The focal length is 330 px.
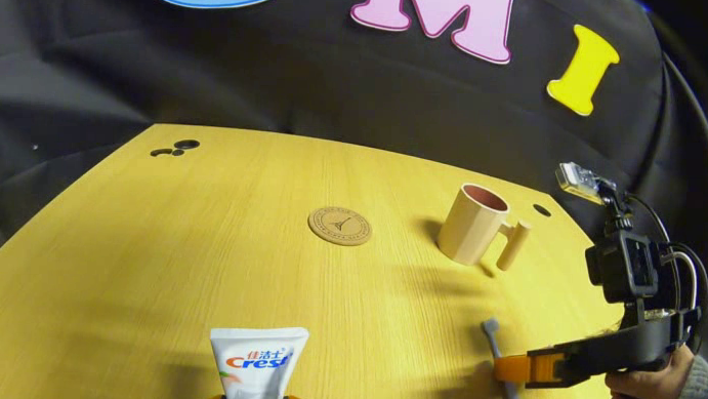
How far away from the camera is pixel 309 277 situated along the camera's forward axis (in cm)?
36.5

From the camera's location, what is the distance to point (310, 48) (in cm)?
60.7

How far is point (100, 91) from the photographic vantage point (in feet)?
1.772

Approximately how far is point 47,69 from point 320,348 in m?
0.791

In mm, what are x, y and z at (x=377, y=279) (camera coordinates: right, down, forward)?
(31, 109, 393)

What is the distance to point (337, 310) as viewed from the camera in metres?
0.330

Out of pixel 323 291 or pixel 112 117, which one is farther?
pixel 112 117

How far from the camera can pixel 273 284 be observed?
0.338 meters

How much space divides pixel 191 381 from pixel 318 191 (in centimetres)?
40.7

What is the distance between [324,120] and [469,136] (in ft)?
1.157

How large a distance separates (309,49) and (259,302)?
558mm

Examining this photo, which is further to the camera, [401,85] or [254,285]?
[401,85]

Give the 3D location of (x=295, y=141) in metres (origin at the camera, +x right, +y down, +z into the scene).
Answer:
(-0.131, -0.159, 0.762)

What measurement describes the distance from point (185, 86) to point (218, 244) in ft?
1.549

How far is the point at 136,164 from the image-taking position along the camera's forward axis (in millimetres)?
506

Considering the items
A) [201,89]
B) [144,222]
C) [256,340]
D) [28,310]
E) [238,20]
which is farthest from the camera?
[201,89]

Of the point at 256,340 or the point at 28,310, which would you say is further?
the point at 28,310

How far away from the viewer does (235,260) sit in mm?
356

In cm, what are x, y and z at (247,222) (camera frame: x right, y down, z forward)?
(-14.5, 3.4, 43.1)

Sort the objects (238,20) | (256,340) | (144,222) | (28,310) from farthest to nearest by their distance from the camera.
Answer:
(238,20)
(144,222)
(28,310)
(256,340)

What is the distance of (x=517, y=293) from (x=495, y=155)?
46.7 centimetres

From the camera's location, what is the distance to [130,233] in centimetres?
34.4

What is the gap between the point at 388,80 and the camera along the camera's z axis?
67.3 centimetres
